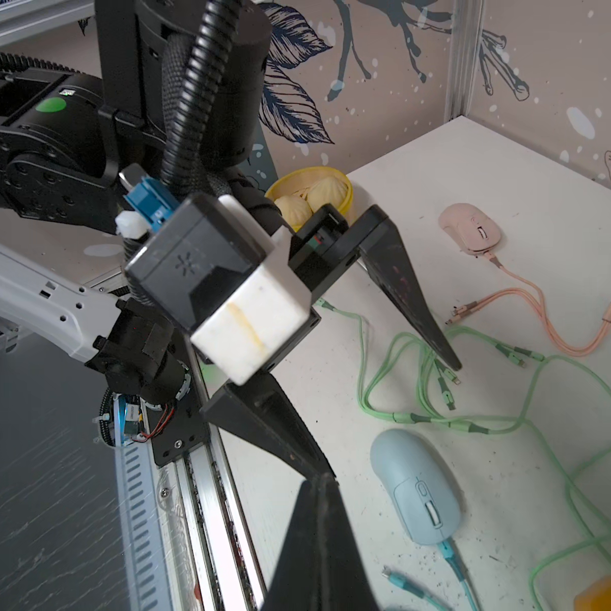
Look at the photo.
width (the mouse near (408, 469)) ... 6.2 cm
